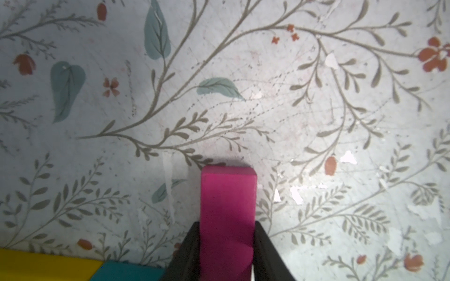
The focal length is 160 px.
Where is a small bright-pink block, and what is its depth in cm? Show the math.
Pixel: (228, 183)
Edges: (200, 223), (254, 225)
Size in pixels = √((254 - 200)² + (225 - 223)²) = 54 px
Physical size ≈ 2.8 cm
Depth = focal length · physical size / size in pixels = 160 · 2.8 / 54 = 8.3 cm
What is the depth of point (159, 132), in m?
0.092
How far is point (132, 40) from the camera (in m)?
0.087
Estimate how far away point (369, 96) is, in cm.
8.9
